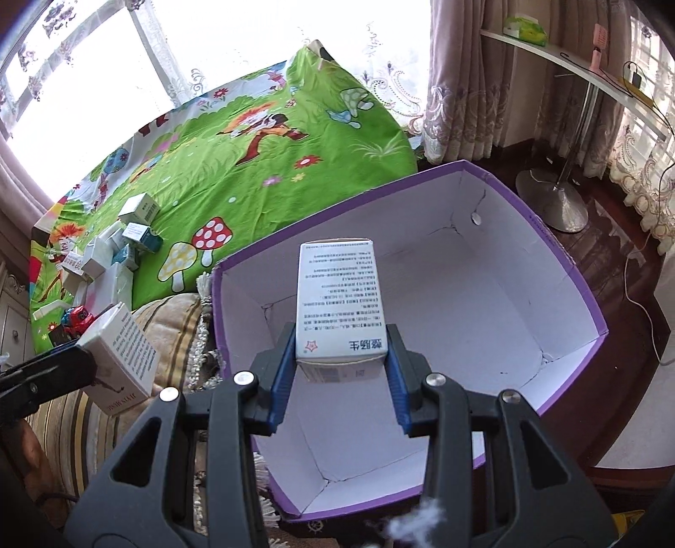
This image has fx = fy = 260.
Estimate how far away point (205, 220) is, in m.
0.293
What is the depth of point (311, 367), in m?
0.102
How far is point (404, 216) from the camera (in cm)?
29.1
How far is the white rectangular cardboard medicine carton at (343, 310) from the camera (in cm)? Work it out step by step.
Actual size ≈ 3.9 cm
Edges: (296, 310), (383, 310)
Size in pixels = 383 - 296 = 87 px
Depth = focal length * actual size / size in pixels = 260 * 3.9 / 87 = 11.7 cm
